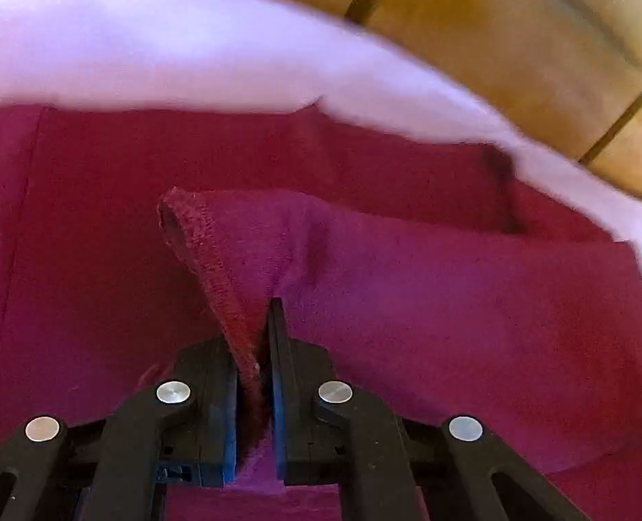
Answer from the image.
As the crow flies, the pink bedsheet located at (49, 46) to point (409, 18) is twenty-eight centimetres.
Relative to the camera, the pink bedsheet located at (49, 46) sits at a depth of seventeen centimetres.
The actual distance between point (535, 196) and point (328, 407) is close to twenty-four centimetres.
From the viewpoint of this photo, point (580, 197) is thirty-six centimetres away.
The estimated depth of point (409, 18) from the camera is thirty-one centimetres.
